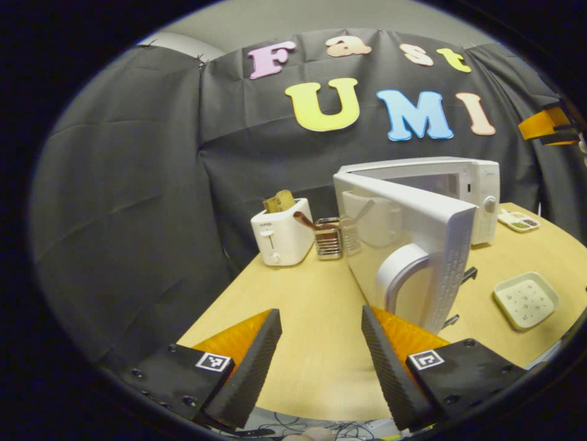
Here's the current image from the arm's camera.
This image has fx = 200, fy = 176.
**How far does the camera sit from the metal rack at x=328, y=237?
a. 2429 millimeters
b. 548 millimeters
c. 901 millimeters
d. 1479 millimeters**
b. 548 millimeters

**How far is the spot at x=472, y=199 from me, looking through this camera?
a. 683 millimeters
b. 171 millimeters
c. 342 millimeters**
c. 342 millimeters

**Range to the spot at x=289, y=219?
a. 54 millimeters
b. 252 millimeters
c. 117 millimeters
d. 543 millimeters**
d. 543 millimeters

